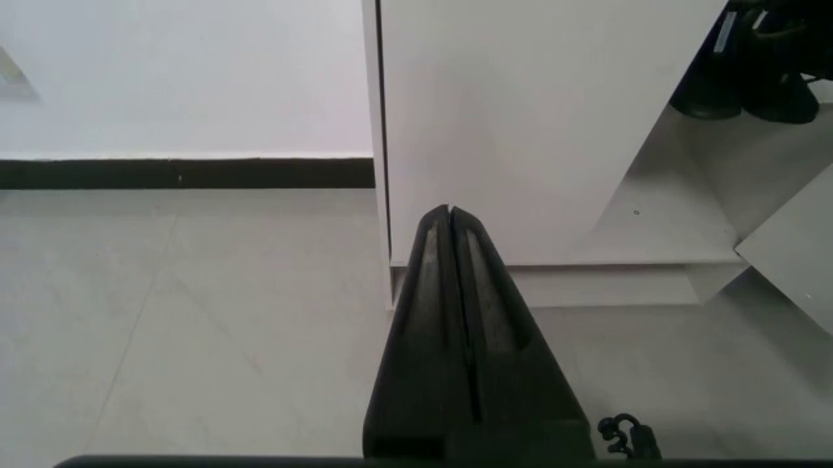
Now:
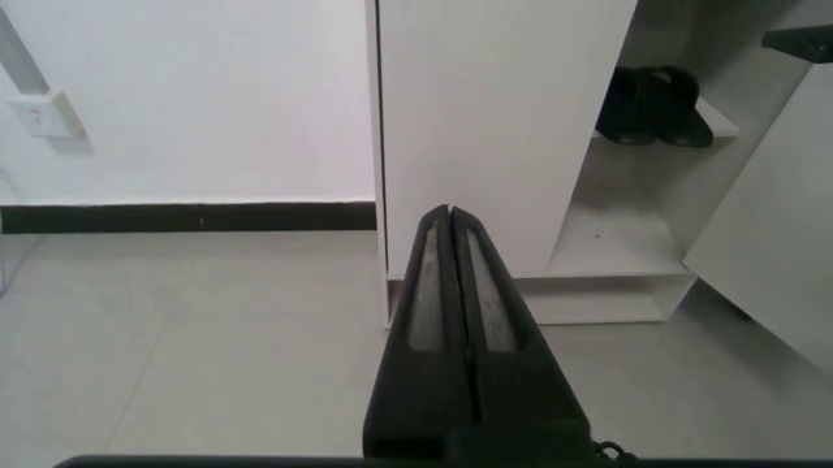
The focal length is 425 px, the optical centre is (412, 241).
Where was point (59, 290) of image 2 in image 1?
[25, 258]
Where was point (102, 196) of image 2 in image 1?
[61, 150]
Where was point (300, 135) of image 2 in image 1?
[286, 81]
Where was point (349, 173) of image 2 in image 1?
[348, 130]
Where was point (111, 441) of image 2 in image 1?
[91, 435]
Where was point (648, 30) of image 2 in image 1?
out of view
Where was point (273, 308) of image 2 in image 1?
[264, 283]
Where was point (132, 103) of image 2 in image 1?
[75, 39]
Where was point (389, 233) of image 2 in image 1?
[392, 218]
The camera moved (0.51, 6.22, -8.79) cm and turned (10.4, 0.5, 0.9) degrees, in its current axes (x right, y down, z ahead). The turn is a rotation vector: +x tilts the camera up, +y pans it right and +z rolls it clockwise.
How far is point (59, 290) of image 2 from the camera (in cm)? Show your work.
In image 1: (25, 258)
Lens distortion: small
Without the rotation = (25, 258) rotated by (-10.4, -0.5, -0.9) degrees = (9, 344)
Shift in y = 344 - 290 = 54 px
Pixels from centre = 344 - 241 = 103 px
Depth = (focal length * move down - pixels from centre * move ahead) / shift = (425 * 6.22 - 103 * (-8.79)) / 54 = (2643.5 - (-905.37)) / 54 = 3548.87 / 54 = 65.7 cm
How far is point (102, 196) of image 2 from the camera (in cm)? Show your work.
In image 1: (61, 150)
Lens distortion: small
Without the rotation = (61, 150) rotated by (-10.4, -0.5, -0.9) degrees = (61, 234)
Shift in x = 61 - 102 = -41 px
Pixels from centre = 61 - 412 = -351 px
Depth = (focal length * move right - pixels from centre * move ahead) / shift = (425 * 0.51 - (-351) * (-8.79)) / (-41) = (216.75 - 3085.29) / (-41) = -2868.54 / (-41) = 70.0 cm
